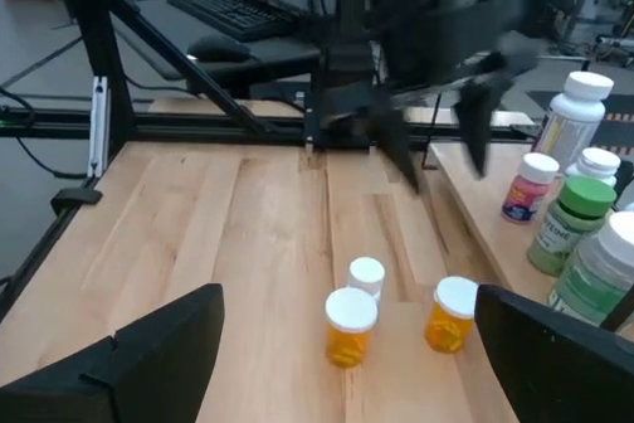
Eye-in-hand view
To reach the white-capped orange medicine bottle located at (x=351, y=307), the pink bottle located at (x=539, y=168) would have to move horizontally in the image, toward the left.
For the pink bottle located at (x=539, y=168) versus the white-capped orange medicine bottle located at (x=351, y=307) in the camera frame, the vertical direction is up.
